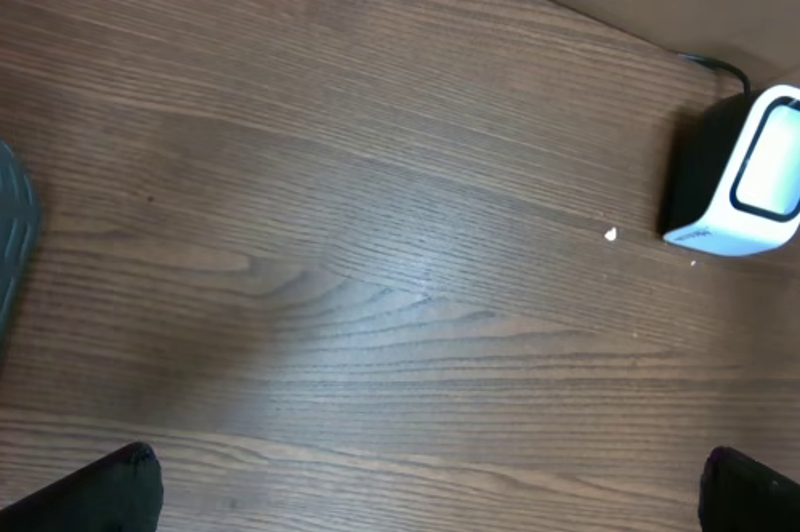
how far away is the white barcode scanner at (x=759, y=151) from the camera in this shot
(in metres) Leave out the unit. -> 0.38
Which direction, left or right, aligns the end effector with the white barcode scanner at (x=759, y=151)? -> right
